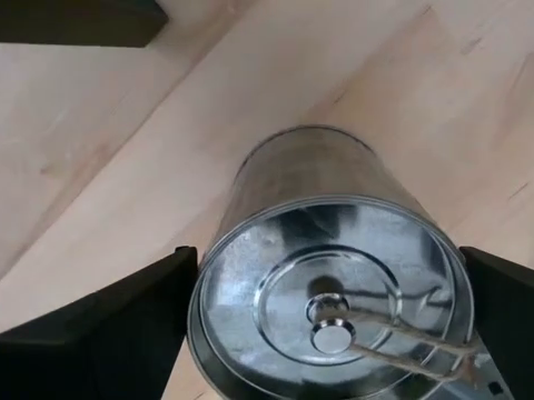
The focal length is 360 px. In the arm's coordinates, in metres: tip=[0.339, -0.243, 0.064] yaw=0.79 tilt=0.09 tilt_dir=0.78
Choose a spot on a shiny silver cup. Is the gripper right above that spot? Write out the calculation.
Shiny silver cup: at (328, 300)
Where the gripper would land: (332, 266)
Offset right in the picture: about -0.004 m
Offset up in the picture: about -0.001 m
Picture right, in the arm's axes = (cos(yaw), sin(yaw)) = (cos(0.79), sin(0.79)) = (0.704, 0.710)
Picture up, in the arm's axes = (-sin(yaw), cos(yaw)) = (-0.710, 0.704)
Move = offset right * picture right + offset up * picture up = -0.004 * (0.704, 0.710) + (-0.001) * (-0.710, 0.704) = (-0.002, -0.004) m
Goal = tip + move = (0.339, -0.243) + (-0.002, -0.004) = (0.337, -0.247) m
Distance to move = sqrt((-0.002)^2 + (-0.004)^2) = 0.004 m
Lined up (within 0.02 m)? 0.004 < 0.02, so yes
